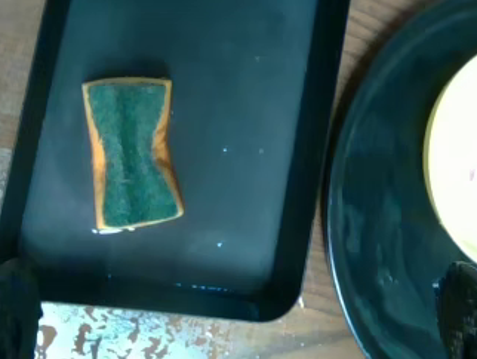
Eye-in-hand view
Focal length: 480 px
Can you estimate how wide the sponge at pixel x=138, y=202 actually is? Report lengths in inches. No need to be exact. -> Just about 2 inches.
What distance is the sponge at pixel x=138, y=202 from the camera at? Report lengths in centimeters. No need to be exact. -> Approximately 29 centimeters.
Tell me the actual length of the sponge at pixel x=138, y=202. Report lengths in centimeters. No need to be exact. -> Roughly 9 centimeters at its longest.
